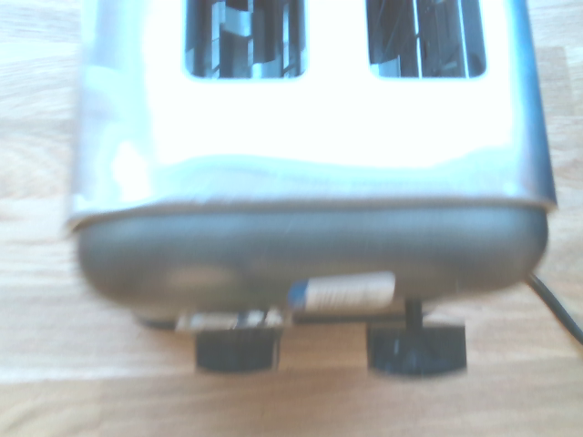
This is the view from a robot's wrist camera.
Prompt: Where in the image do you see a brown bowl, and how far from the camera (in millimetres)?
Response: The camera can't see the brown bowl from here.

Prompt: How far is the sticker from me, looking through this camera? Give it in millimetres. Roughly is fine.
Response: 163 millimeters

